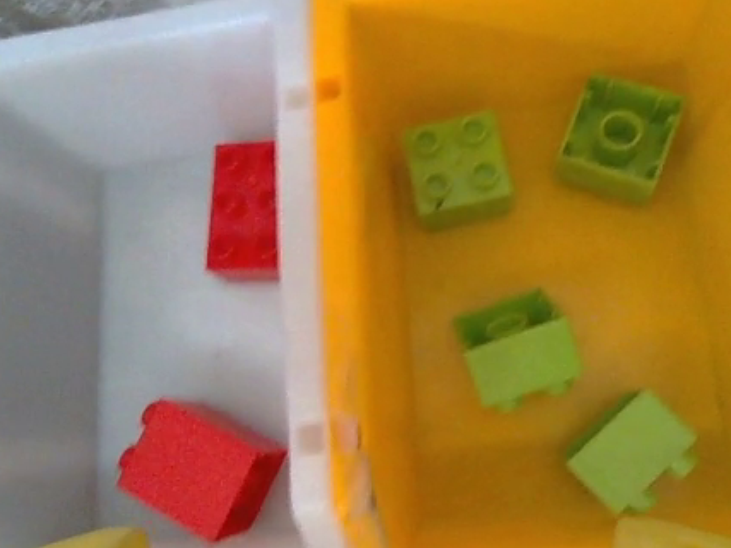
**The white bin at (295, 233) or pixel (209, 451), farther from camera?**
pixel (209, 451)

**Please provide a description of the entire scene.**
Two open containers stand side by side, a white one on the left and a yellow-orange one on the right. The white container holds two red toy building bricks, while the other holds four green ones lying in various orientations. Yellowish tips, probably those of the gripper, are visible at the lower corners of the view.

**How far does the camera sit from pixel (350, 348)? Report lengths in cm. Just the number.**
16.0

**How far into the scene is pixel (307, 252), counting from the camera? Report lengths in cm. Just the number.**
16.9

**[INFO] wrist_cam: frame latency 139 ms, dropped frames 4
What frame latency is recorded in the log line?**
The recorded frame latency is 139 ms.

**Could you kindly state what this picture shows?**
The picture shows a view into two adjacent bins, a white one containing red toy bricks and a yellow-orange one containing green toy bricks.

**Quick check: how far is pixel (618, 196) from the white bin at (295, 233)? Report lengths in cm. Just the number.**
11.6

